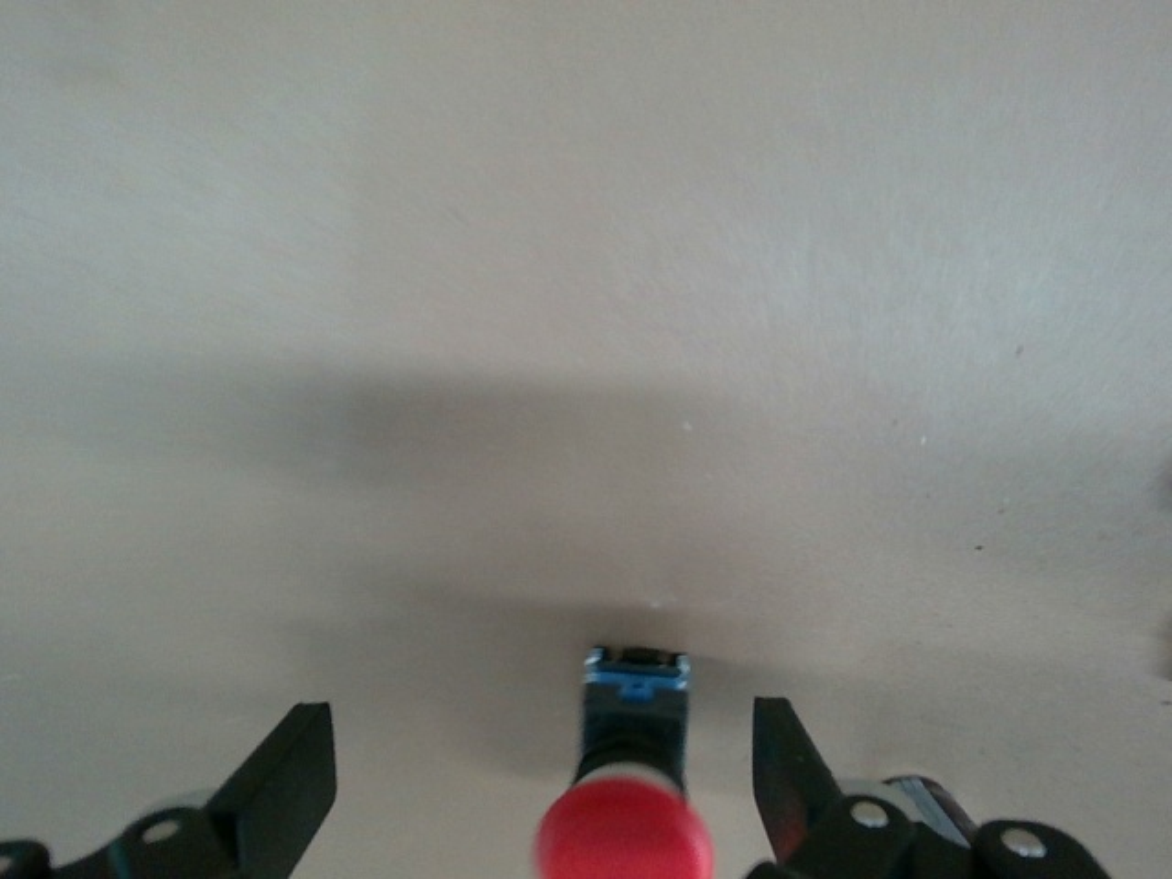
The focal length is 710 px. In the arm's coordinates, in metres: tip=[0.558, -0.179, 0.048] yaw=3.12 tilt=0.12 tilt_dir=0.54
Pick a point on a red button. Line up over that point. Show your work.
Red button: at (623, 834)
Spot straight below the gripper: (577, 620)
Gap right in the image ≈ 0.018 m
Gap up in the image ≈ -0.019 m
Image right, in the arm's axes = (cos(yaw), sin(yaw)) = (cos(3.12), sin(3.12)) = (-1.000, 0.022)
Image up, in the arm's axes = (-sin(yaw), cos(yaw)) = (-0.022, -1.000)
Move = gap right × image right + gap up × image up = 0.018 × (-1.000, 0.022) + (-0.019) × (-0.022, -1.000) = (-0.018, 0.019) m
New position = tip + move = (0.558, -0.179) + (-0.018, 0.019) = (0.540, -0.160) m
Distance to move = √((-0.018)² + 0.019²) = 0.026 m
Lined up to begin with (within 0.02 m)? 0.026 ≥ 0.02, so no
